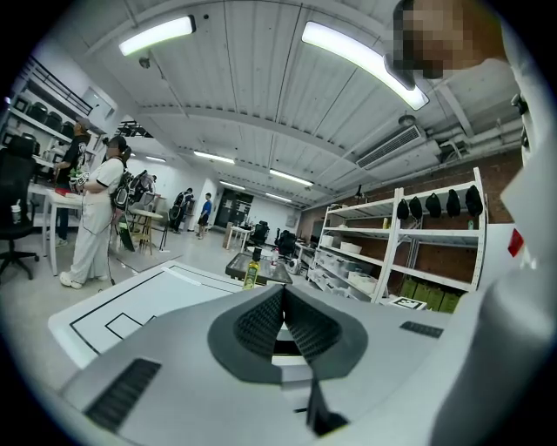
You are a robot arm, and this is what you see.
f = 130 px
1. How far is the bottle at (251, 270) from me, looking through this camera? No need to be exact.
Around 0.53 meters.
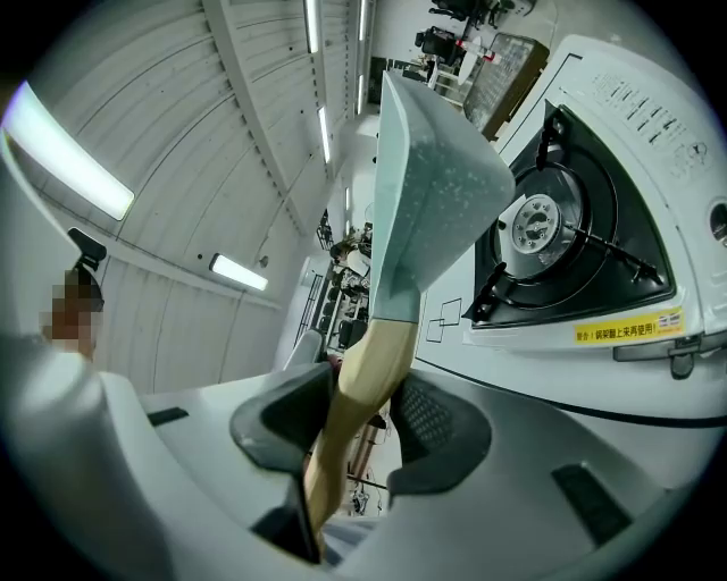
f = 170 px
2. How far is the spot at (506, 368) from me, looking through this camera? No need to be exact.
Around 0.21 meters.
